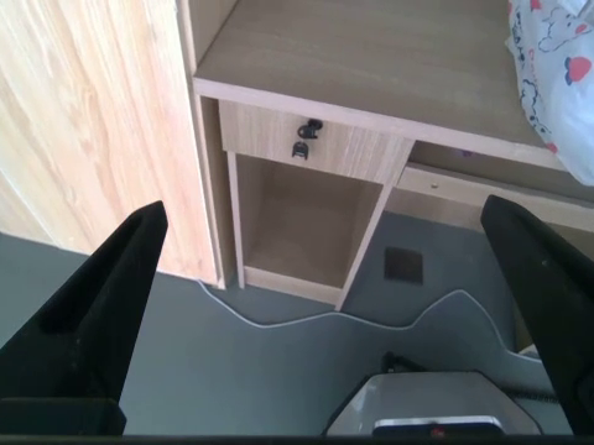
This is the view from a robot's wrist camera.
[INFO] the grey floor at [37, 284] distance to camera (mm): 1089
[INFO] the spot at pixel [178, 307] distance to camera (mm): 1090
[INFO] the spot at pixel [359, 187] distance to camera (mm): 1226
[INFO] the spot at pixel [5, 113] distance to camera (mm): 675
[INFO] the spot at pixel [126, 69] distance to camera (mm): 562
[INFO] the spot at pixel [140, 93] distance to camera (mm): 588
